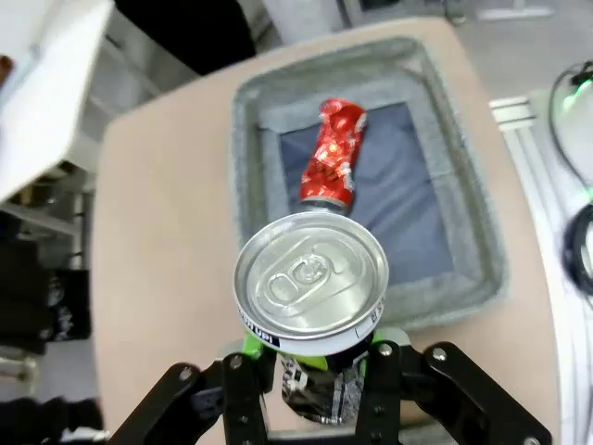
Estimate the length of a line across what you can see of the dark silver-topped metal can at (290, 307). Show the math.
True size ≈ 5.1 cm
Endpoints: (235, 292), (372, 330)
Size in the image = √((372 − 235)² + (330 − 292)²) = 142 px
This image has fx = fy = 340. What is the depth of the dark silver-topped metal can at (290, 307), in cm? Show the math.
Distance = focal length × true size / size in the image = 340 × 5.1 / 142 = 12.2 cm
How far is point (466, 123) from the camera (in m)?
0.348
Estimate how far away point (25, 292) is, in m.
0.827
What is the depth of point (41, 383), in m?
1.447
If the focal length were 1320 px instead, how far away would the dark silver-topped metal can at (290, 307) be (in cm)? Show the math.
Distance = focal length × true size / size in the image = 1320 × 5.1 / 142 = 47.4 cm
